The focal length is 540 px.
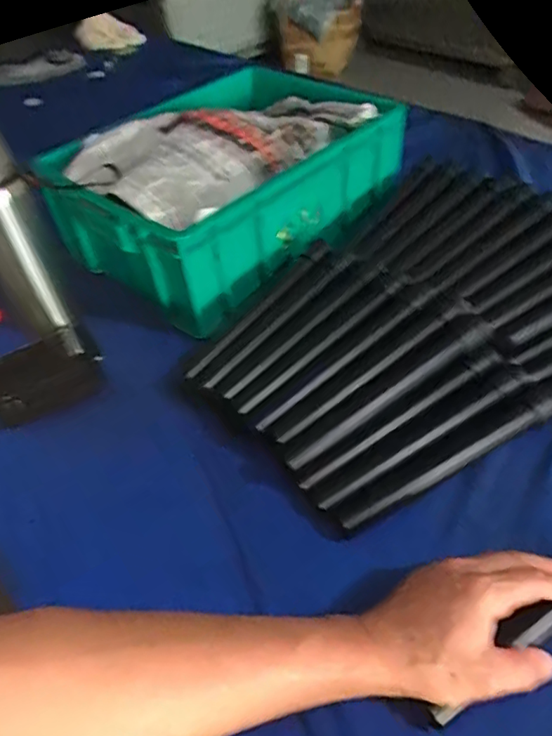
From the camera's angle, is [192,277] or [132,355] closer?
[192,277]

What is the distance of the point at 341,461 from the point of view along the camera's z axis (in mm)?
481

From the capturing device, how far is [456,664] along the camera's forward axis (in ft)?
1.089

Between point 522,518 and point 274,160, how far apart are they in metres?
0.487

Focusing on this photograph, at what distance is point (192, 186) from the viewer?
60.6 cm

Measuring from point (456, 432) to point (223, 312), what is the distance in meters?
0.297

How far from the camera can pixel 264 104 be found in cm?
86.8

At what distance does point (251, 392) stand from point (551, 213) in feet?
1.433

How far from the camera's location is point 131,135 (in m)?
0.695

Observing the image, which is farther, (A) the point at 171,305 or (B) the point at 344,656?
(A) the point at 171,305

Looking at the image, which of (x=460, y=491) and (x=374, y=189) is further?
(x=374, y=189)

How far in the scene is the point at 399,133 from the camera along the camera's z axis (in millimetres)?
730

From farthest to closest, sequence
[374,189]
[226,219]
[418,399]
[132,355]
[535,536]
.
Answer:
[374,189], [132,355], [226,219], [418,399], [535,536]

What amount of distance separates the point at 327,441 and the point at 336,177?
1.188 ft

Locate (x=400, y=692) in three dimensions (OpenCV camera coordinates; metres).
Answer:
(0.077, 0.201, 0.338)

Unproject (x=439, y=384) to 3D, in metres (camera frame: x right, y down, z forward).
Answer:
(0.157, 0.016, 0.523)

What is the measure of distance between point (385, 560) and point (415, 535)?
32mm

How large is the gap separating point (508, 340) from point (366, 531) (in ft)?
0.806

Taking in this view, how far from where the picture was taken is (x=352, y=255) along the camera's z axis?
25.25 inches

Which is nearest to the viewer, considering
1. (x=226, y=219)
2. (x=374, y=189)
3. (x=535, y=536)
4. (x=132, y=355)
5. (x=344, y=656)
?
(x=344, y=656)

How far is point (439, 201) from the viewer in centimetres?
70.8

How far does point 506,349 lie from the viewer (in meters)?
0.539

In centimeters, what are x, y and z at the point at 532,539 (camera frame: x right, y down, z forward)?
(20.9, 14.0, 44.4)
